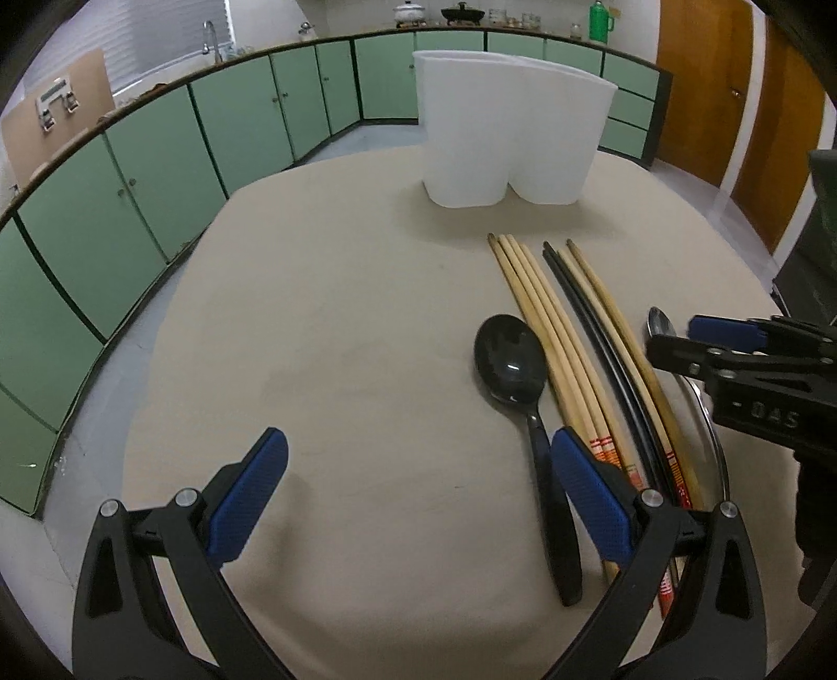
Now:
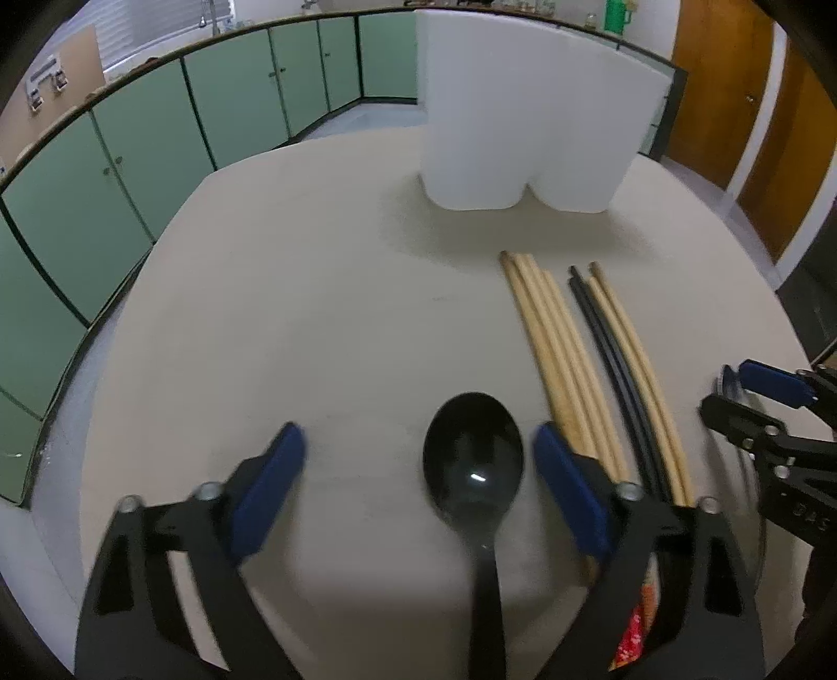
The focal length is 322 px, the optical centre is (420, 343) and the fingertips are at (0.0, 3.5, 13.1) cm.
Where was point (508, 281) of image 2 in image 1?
[495, 255]
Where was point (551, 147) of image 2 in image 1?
[524, 152]
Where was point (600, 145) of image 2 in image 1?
[563, 147]
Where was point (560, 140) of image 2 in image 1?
[531, 147]
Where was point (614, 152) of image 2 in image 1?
[576, 152]
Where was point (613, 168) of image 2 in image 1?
[577, 165]
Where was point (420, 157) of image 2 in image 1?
[423, 167]
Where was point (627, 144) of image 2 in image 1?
[586, 144]
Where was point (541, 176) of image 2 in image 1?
[519, 176]
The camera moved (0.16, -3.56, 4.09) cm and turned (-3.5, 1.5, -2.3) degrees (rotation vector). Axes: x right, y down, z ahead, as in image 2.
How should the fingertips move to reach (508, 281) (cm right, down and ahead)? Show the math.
Same point in image 1: (495, 255)
Lens distortion: too large to triangulate
Depth ≈ 15.4 cm
Right of the camera ≈ 4.4 cm
Down from the camera ≈ -3.1 cm
Offset = (right, down, depth) − fingertips = (4.4, -3.1, 15.4) − (0.0, 3.5, 13.1) = (4.4, -6.6, 2.3) cm
Between the fingers? no
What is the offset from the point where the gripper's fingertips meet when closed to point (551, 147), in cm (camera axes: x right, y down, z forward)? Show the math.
Same point in image 1: (524, 152)
Lens distortion: too large to triangulate
Depth ≈ 15.5 cm
Right of the camera ≈ 7.8 cm
Down from the camera ≈ -11.7 cm
Offset = (right, down, depth) − fingertips = (7.8, -11.7, 15.5) − (0.0, 3.5, 13.1) = (7.8, -15.2, 2.4) cm
Between the fingers? no
